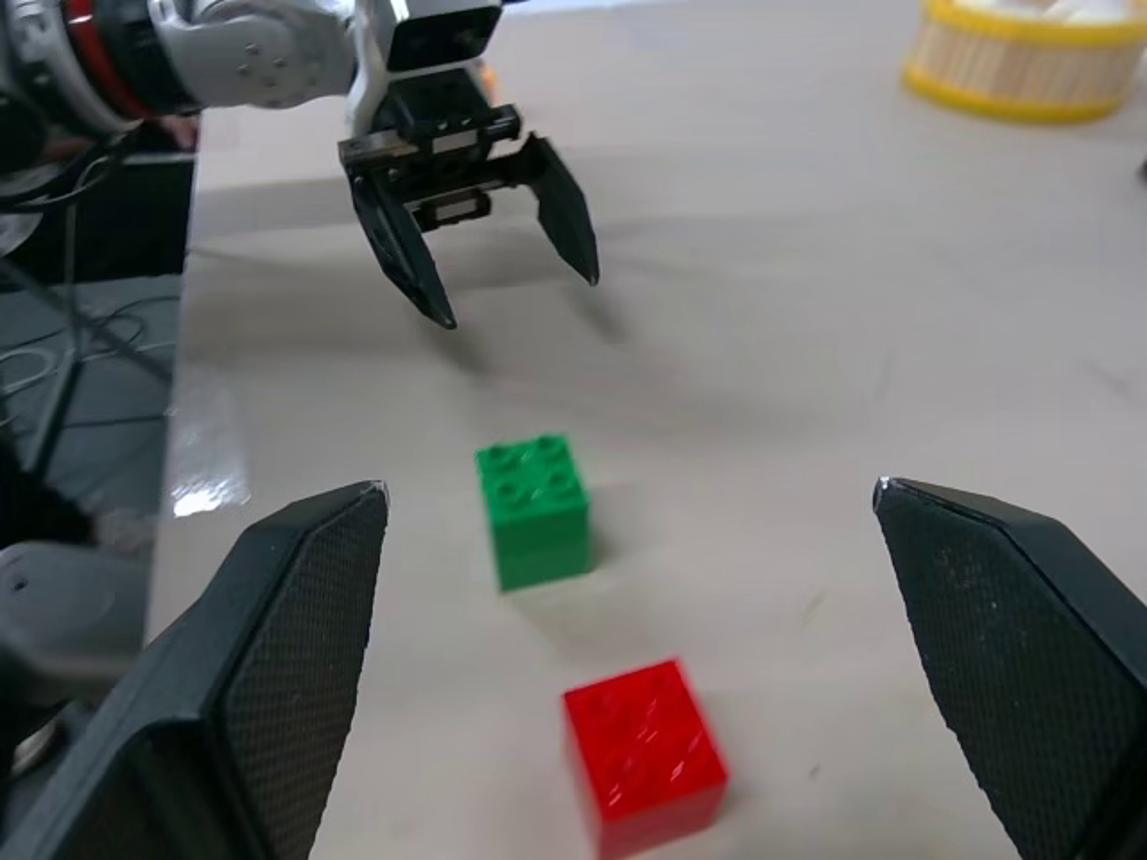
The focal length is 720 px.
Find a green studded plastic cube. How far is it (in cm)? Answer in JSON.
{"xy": [531, 482], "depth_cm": 21.2}
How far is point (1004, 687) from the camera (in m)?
0.073
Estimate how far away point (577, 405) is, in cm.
28.6
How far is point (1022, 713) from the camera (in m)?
0.070
